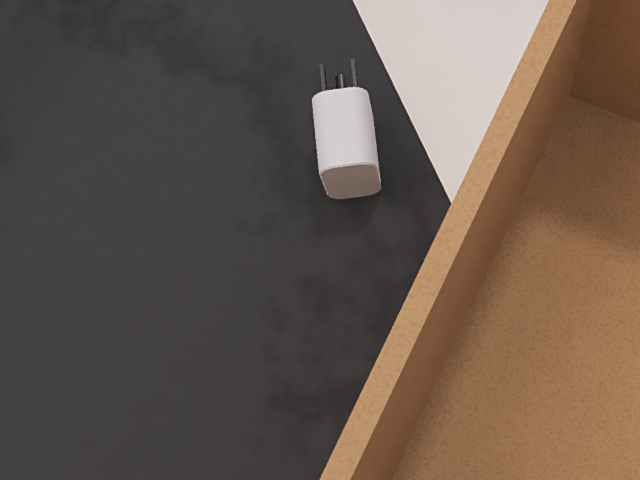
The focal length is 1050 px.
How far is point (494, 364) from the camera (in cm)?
40.5
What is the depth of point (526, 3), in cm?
45.0
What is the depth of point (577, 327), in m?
0.405
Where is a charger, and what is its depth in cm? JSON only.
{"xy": [345, 139], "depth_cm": 40.1}
